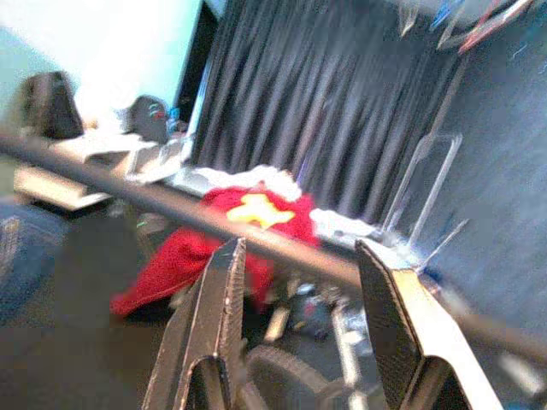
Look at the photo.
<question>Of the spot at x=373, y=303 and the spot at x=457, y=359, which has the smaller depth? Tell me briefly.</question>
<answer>Going with the spot at x=457, y=359.</answer>
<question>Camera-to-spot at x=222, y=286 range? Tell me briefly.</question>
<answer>Close to 8 centimeters.</answer>
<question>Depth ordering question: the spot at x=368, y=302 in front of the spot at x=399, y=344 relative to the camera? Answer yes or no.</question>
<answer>no</answer>
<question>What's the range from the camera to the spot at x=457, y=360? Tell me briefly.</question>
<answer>It's 7 centimeters away.</answer>
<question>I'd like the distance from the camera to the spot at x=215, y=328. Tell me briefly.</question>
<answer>7 centimeters from the camera.</answer>
